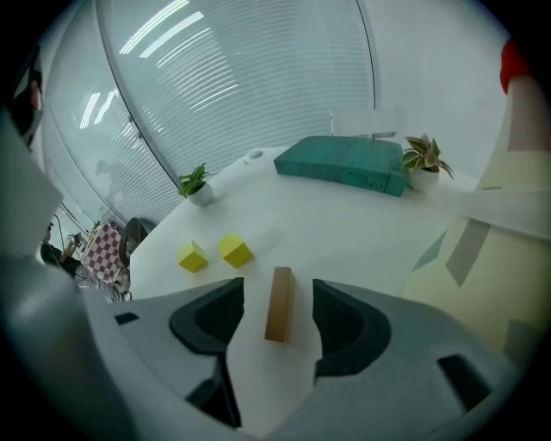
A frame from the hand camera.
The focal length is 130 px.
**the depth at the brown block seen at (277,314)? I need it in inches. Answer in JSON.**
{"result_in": 3.4}

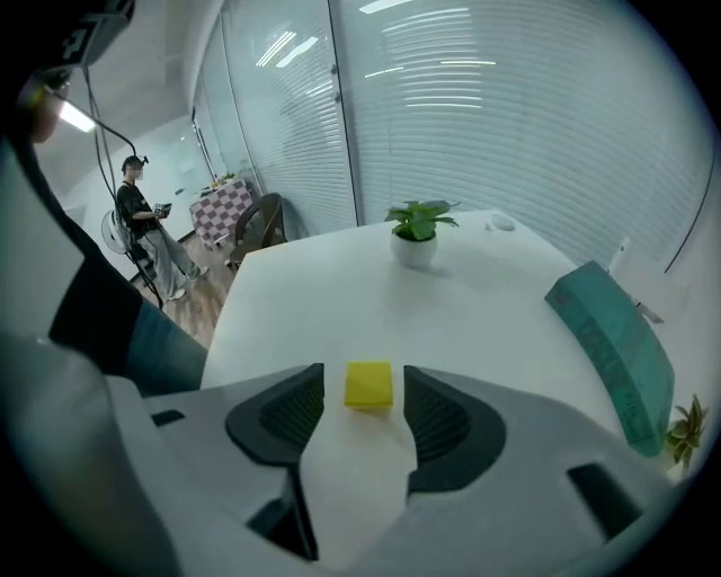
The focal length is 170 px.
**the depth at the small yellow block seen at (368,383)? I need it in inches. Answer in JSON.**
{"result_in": 4.1}

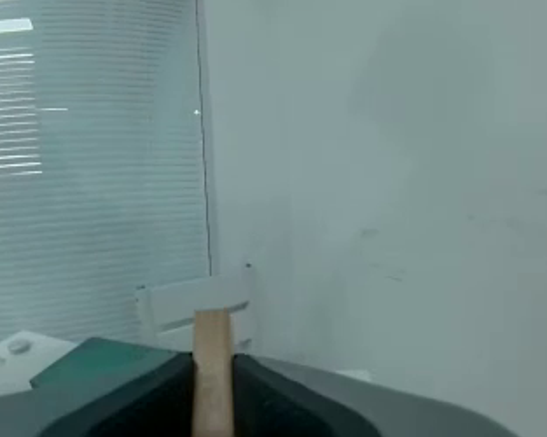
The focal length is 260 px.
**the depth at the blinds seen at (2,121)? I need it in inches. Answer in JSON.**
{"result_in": 16.4}

